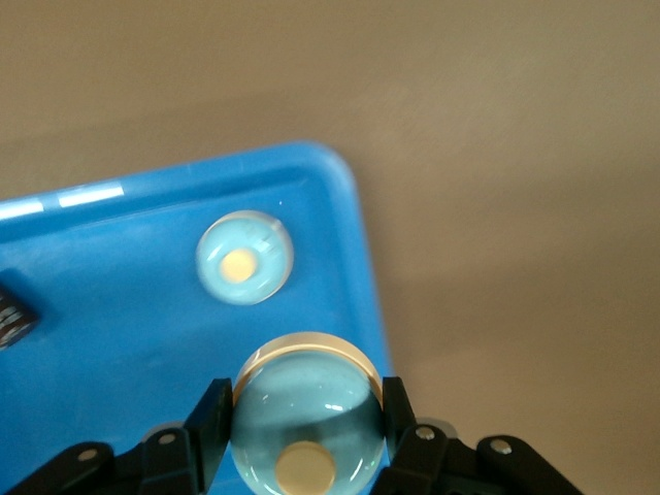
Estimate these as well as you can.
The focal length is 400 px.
**How far does the point near (305, 396) lie from the point of view of this shot?**
13.8 cm

**Tell me how far into the scene the point at (576, 80) sits, measured from the camera.**
29.6 cm

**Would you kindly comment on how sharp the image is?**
Slightly soft and blurry.

**I'd like the distance from the camera to the point at (296, 139).**
28.5 cm

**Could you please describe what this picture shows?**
A black gripper is around a round, pale blue and cream object over a blue tray, with a similar round object and part of a dark item also on the tray, all against a plain brown surface.

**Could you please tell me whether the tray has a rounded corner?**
Yes, it does.

**I'm trying to figure out if the point at (543, 80) or the point at (640, 419) is closer to the camera. Which?**
The point at (543, 80)

